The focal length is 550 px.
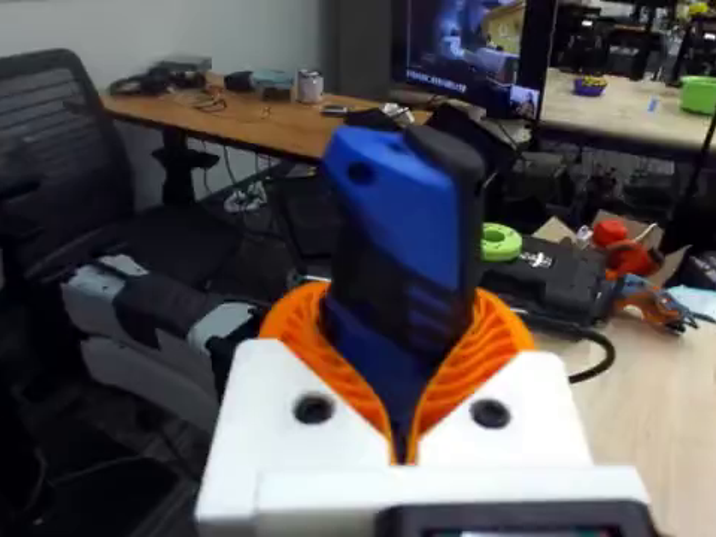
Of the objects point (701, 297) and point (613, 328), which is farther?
point (701, 297)

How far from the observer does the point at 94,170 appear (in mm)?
1629

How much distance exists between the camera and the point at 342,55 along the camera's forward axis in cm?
281.9

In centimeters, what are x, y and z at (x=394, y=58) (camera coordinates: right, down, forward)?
(11.6, -65.9, 169.7)

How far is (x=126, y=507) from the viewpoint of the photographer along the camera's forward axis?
1374 millimetres

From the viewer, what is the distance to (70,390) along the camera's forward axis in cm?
168.6

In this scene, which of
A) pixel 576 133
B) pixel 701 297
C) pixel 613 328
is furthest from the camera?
pixel 576 133

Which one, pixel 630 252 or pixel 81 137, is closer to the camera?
pixel 630 252

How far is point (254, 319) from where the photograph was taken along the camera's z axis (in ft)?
1.46

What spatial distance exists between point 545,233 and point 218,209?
1687 millimetres

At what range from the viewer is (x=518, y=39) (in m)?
1.34

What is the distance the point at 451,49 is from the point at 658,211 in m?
1.59

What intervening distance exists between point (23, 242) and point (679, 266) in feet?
4.37

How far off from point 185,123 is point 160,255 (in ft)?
1.34

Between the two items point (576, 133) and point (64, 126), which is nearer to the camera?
point (64, 126)

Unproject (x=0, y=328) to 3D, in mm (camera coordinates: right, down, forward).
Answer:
(-1107, 187, 1754)

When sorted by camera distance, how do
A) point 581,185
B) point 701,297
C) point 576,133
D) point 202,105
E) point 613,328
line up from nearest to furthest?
point 613,328, point 701,297, point 202,105, point 576,133, point 581,185

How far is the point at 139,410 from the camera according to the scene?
5.281 ft

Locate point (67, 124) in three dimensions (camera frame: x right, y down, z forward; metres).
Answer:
(-0.804, -0.401, 1.550)

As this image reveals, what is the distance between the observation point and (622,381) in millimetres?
689

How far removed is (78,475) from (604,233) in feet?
4.65

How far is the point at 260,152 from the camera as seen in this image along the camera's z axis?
1.52 metres

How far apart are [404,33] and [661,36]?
3454mm
